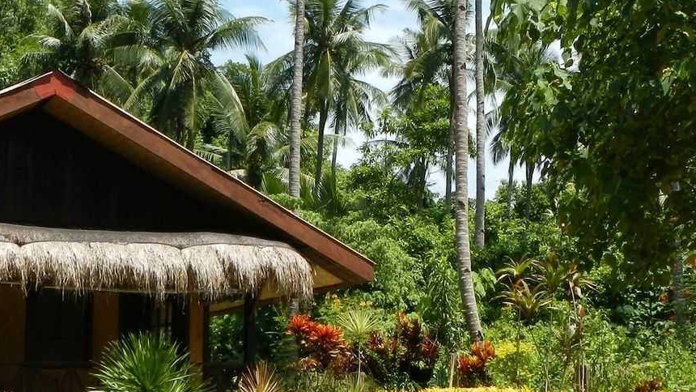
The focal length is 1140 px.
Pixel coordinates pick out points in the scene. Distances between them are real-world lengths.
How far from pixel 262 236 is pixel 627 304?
740 inches

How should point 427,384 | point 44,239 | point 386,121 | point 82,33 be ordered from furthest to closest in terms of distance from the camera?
1. point 386,121
2. point 82,33
3. point 427,384
4. point 44,239

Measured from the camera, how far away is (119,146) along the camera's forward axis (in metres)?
14.1

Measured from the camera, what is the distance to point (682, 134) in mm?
8484

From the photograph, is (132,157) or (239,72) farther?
(239,72)

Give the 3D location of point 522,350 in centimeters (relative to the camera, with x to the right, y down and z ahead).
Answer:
(306, 271, 1990)

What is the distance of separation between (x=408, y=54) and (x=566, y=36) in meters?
39.9

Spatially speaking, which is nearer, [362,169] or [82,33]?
[82,33]

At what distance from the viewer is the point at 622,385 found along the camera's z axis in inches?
776

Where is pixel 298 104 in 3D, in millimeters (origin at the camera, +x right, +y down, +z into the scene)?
(-1328, -2434, 30658)

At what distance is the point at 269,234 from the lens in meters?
14.2

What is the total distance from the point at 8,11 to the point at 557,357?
110ft

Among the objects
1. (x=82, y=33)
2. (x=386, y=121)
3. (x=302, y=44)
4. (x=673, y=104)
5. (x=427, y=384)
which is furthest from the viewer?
(x=386, y=121)

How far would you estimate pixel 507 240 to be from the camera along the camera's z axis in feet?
112

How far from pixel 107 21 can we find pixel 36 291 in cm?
2978

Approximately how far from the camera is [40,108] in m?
14.0

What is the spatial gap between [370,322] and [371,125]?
26358mm

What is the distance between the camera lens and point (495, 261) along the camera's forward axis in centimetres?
3323

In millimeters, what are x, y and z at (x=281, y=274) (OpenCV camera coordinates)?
(-763, 906, 13065)

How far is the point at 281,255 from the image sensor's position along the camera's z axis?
1326 cm

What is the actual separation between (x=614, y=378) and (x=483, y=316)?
987 centimetres

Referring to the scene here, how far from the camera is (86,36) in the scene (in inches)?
1624
